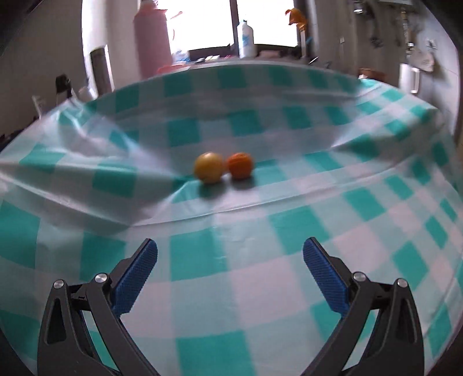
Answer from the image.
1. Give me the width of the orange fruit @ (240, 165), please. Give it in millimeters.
around 38 mm
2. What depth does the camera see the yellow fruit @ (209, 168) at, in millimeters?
around 244 mm
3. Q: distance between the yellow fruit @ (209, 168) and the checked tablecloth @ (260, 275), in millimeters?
around 155 mm
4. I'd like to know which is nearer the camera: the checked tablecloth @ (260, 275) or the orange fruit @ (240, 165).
the checked tablecloth
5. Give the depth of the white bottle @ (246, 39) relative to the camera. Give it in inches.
around 27.9 in
